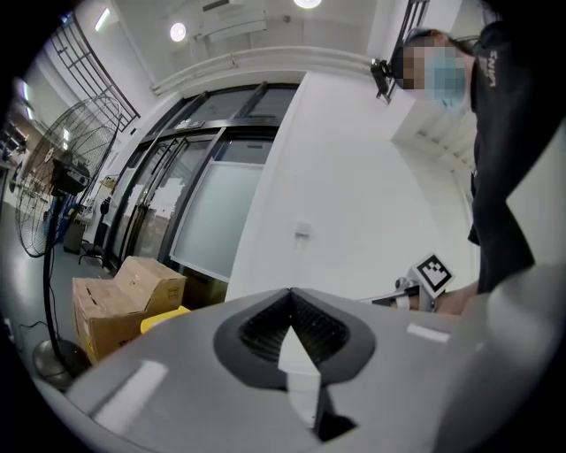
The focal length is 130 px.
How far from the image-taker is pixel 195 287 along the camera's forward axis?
4.104ft

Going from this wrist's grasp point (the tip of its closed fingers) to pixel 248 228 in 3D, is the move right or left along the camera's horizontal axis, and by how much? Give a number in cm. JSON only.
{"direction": "left", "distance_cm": 24.2}

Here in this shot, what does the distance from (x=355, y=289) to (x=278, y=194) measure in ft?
2.576

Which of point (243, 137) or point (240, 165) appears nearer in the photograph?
point (240, 165)

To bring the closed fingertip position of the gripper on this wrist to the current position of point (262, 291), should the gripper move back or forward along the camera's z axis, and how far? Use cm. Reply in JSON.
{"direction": "forward", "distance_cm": 61.5}

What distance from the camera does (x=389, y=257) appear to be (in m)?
0.740

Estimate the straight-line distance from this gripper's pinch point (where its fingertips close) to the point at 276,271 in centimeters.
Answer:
68.8

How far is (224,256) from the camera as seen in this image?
1.149m

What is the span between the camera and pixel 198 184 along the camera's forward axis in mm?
1391

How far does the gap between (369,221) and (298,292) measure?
0.913 meters

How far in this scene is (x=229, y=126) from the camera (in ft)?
5.098

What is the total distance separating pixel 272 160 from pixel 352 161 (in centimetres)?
64.3

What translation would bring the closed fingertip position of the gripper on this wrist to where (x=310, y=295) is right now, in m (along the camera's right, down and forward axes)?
(0.011, -0.001, -0.018)

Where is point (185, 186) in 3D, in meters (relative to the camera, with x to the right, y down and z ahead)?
(-1.155, -0.446, 1.306)

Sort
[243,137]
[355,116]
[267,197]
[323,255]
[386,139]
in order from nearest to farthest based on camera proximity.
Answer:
[323,255]
[267,197]
[386,139]
[355,116]
[243,137]

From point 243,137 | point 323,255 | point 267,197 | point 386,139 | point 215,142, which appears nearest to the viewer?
point 323,255

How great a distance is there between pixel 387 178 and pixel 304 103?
1.285 metres

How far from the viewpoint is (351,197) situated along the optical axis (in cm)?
87.4

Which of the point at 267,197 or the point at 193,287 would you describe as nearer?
the point at 267,197

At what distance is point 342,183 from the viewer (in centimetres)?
90.9

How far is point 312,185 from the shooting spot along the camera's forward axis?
915mm

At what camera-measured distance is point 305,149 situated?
1.020 m

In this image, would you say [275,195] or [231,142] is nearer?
[275,195]

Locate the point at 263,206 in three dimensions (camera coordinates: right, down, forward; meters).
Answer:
(-0.145, -0.119, 0.862)

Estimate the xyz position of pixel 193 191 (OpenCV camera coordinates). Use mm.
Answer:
(-1065, -386, 1349)

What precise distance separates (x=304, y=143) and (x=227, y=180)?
902 mm

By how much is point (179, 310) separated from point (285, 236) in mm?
813
